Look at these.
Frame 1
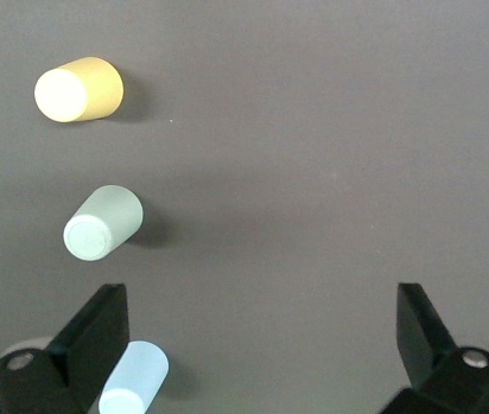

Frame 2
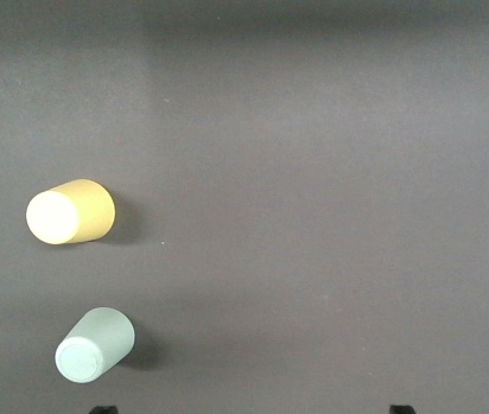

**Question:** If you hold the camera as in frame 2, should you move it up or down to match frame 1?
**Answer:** down

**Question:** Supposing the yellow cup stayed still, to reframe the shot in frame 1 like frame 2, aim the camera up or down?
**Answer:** up

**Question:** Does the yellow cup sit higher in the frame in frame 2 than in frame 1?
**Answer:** no

